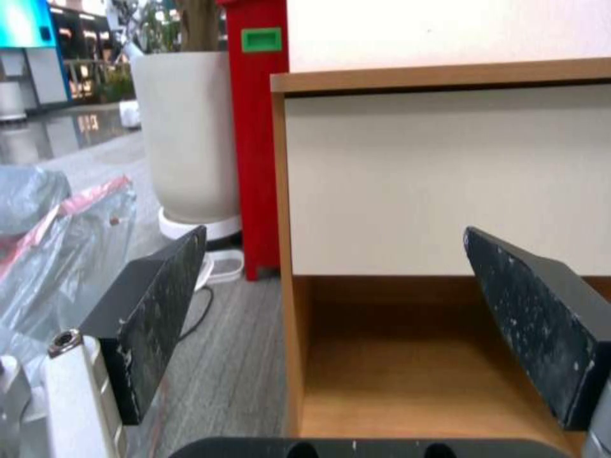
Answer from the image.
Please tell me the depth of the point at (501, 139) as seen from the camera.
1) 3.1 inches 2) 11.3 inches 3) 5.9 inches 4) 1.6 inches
2) 11.3 inches
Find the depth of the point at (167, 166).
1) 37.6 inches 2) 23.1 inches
1) 37.6 inches
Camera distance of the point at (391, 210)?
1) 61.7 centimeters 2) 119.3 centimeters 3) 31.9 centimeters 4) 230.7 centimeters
3) 31.9 centimeters
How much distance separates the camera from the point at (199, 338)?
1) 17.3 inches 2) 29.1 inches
2) 29.1 inches
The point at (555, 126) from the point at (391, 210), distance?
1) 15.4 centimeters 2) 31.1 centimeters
1) 15.4 centimeters
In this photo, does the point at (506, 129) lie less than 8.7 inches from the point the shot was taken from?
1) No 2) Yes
1) No
